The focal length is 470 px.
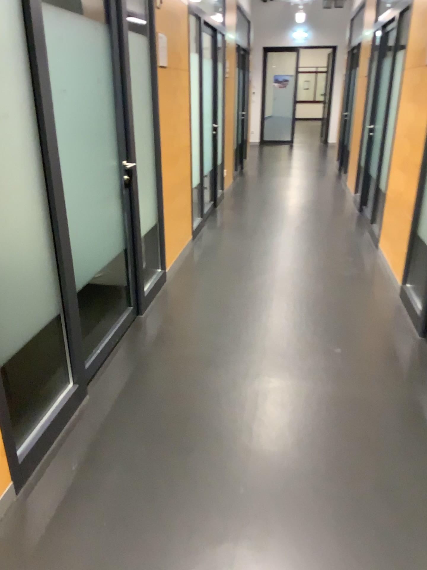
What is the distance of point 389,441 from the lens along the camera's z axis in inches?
81.1

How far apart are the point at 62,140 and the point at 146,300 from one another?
5.25 ft

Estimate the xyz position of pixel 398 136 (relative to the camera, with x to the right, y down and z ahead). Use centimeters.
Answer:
(151, -116, 381)

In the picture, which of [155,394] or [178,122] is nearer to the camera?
[155,394]

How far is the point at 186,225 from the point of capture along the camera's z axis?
4117 mm

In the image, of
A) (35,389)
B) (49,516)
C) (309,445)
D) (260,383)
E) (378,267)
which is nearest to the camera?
(49,516)

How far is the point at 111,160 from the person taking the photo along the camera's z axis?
2619 millimetres

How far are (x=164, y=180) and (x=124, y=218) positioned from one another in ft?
2.52

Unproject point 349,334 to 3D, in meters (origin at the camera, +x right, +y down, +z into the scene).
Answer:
(0.86, 0.35, 2.94)

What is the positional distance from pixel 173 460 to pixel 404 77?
3.29 metres

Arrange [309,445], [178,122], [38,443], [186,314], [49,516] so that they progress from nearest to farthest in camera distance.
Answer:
[49,516]
[38,443]
[309,445]
[186,314]
[178,122]

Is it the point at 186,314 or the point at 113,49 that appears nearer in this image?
the point at 113,49

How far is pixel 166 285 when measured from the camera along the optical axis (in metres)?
3.70

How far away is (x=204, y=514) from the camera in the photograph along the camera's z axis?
171 cm

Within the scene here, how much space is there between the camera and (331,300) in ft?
11.2

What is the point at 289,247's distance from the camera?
4.56 meters

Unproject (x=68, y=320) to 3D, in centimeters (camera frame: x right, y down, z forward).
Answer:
(-66, 19, 216)

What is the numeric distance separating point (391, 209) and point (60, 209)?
2.94 metres

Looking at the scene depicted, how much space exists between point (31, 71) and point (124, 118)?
37.2 inches

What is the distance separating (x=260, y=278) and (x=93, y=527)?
2.47 meters

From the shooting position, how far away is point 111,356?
269cm

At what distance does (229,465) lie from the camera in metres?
1.92
